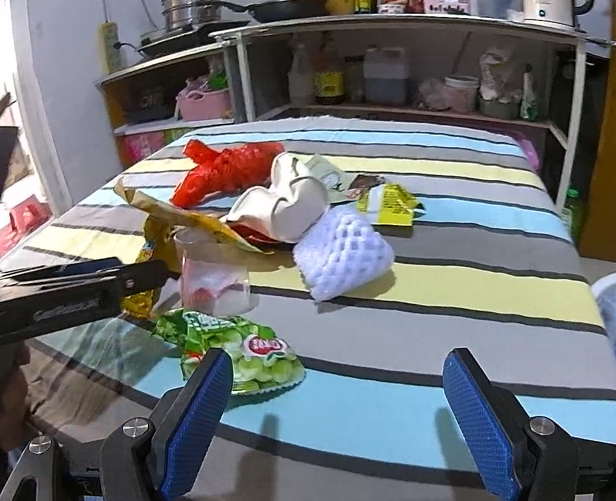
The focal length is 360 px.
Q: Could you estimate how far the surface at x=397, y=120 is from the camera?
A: 121.3 centimetres
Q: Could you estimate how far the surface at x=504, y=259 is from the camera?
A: 23.3 centimetres
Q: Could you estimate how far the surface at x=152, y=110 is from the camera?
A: 132.1 centimetres
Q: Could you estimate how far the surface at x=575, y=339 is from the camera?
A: 16.2 centimetres
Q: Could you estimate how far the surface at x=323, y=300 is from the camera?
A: 22.1 centimetres
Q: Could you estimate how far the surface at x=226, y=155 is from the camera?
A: 34.9 centimetres
